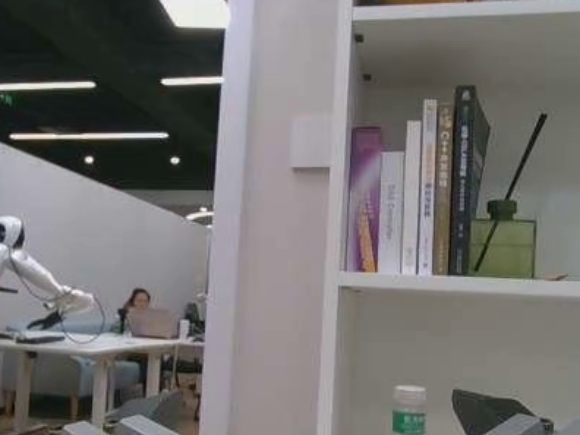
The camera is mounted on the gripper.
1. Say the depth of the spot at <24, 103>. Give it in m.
About 7.072m from the camera.
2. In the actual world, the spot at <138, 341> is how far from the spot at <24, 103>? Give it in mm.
It's about 4694mm.
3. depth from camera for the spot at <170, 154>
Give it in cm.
Somewhere near 680.0cm.
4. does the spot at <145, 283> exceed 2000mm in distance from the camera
yes
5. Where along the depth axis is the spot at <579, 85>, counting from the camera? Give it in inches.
Estimated at 35.7in.
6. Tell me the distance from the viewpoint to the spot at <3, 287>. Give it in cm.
About 329.4cm from the camera.
